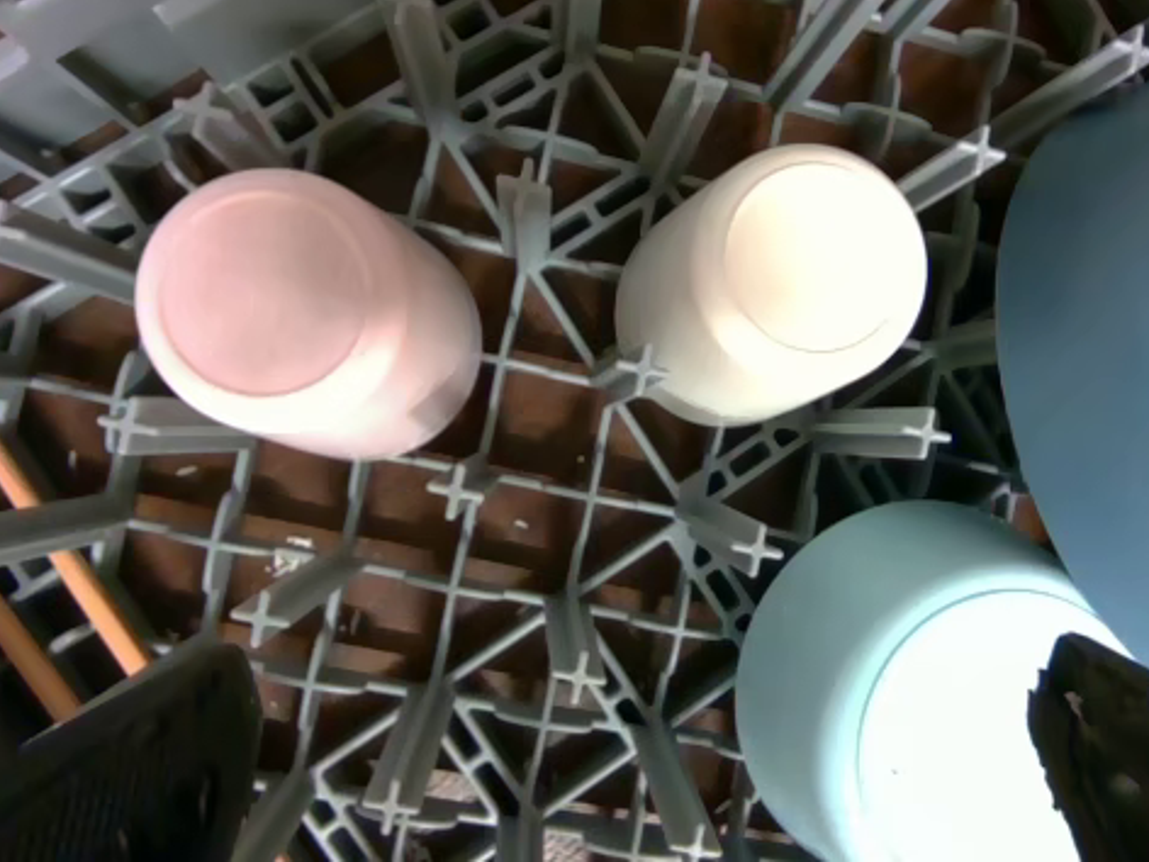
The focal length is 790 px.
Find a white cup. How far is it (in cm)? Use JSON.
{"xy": [772, 286], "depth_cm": 17.6}
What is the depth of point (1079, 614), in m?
0.200
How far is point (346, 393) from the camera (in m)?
0.169
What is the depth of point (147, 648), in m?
0.248
